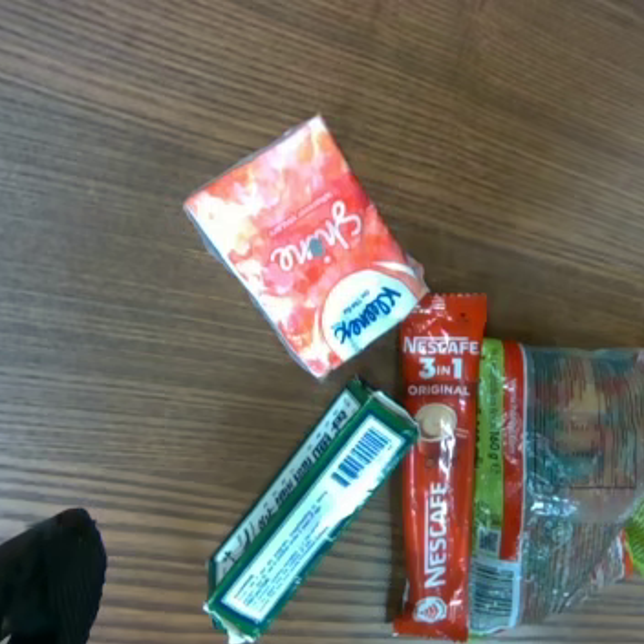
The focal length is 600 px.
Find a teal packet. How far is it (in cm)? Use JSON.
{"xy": [279, 542], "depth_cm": 20.7}
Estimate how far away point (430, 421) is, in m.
0.242
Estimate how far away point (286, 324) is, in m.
0.195
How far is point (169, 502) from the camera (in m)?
0.224
